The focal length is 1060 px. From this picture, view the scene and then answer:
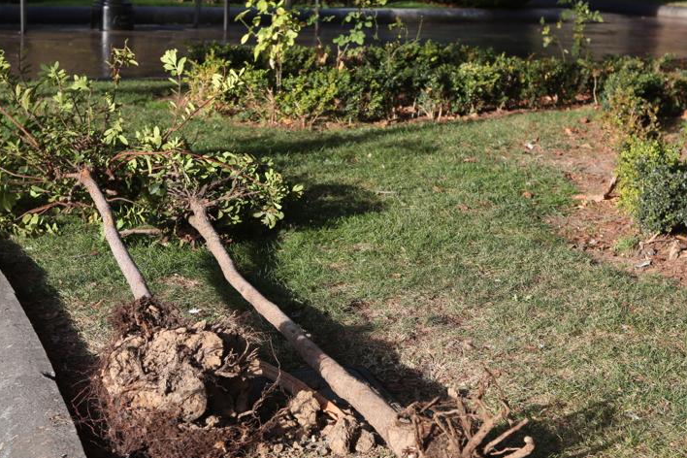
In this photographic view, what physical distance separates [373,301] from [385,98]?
397 centimetres

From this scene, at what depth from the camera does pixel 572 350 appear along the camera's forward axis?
4565mm

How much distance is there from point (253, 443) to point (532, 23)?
16542 mm

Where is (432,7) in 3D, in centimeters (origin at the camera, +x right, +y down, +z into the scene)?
(162, -404, 1953)

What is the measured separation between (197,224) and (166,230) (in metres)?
0.41

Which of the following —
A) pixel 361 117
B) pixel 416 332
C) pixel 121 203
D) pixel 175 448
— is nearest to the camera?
pixel 175 448

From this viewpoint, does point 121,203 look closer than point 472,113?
Yes

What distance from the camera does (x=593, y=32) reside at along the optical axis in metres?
18.2

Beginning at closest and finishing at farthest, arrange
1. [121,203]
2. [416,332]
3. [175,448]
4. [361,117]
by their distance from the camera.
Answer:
[175,448]
[416,332]
[121,203]
[361,117]

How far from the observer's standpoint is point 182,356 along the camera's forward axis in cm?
363

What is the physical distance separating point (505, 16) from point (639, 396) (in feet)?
53.2

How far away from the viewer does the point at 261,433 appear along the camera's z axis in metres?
3.68

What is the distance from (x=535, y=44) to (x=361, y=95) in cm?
749

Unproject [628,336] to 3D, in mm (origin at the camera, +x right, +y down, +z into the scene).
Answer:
(1271, 479, 4744)

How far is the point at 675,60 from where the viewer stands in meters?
12.4

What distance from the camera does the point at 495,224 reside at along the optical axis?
624 cm

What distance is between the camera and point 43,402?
3.66 metres

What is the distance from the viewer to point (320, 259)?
5.60 metres

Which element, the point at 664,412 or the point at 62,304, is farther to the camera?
the point at 62,304

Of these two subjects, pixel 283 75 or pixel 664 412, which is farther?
pixel 283 75

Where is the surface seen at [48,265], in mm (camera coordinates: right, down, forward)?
(-1505, 185, 5412)

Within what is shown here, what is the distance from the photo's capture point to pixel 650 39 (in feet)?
57.0

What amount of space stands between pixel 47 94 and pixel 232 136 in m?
2.27
